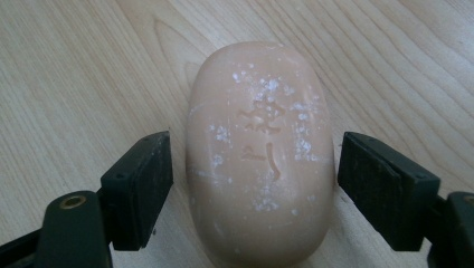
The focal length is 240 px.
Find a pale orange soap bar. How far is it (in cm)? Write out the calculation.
Position in the image: (261, 159)
Edge pixels: (187, 154), (332, 154)
Size in the image = 332 − 187 = 145 px
Real size ≈ 5.5 cm
Depth = focal length × real size ÷ size in the image = 240 × 5.5 ÷ 145 = 9.1 cm
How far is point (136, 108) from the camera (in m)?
0.118
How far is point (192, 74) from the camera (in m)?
0.121
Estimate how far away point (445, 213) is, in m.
0.060
